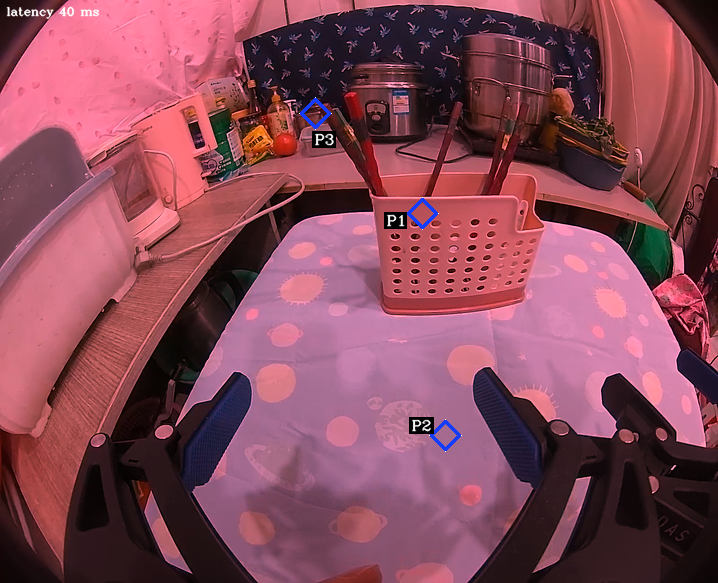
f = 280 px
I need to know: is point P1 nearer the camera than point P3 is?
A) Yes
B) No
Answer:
A
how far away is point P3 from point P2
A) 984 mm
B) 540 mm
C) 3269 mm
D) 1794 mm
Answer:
A
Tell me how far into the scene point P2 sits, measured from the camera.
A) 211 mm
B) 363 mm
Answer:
A
